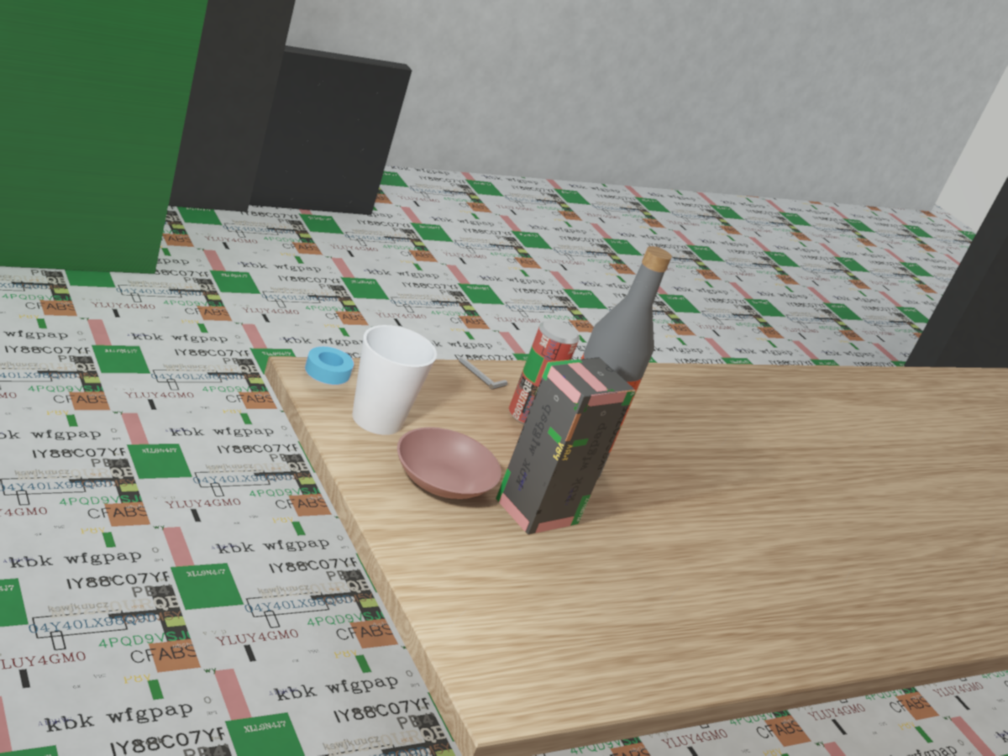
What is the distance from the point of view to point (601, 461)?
4.582ft

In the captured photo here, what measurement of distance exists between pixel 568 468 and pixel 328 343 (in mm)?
2069

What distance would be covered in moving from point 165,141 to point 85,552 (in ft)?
3.96

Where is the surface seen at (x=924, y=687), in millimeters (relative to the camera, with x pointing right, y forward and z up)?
(967, 2872, -712)

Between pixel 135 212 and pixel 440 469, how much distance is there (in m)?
2.07

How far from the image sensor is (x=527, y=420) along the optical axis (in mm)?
1381

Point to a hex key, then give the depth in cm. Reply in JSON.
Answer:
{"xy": [481, 375], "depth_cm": 165.7}

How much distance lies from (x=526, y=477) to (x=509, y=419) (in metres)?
0.21

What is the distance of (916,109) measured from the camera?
5.77 m

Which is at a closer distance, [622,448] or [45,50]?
[622,448]

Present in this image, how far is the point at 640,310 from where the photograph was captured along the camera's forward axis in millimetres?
1428

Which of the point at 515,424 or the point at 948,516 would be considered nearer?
the point at 515,424

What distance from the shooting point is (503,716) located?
3.772 ft

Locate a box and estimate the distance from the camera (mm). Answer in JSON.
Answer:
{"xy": [564, 443], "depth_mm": 1337}

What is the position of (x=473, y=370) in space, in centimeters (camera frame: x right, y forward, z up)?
(-4.1, 166.5, 1.0)

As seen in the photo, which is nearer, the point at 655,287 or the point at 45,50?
the point at 655,287

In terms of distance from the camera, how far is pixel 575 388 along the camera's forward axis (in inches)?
51.82

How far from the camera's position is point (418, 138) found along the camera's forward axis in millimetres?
4546

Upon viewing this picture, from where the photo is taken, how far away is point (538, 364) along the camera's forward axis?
1.55m
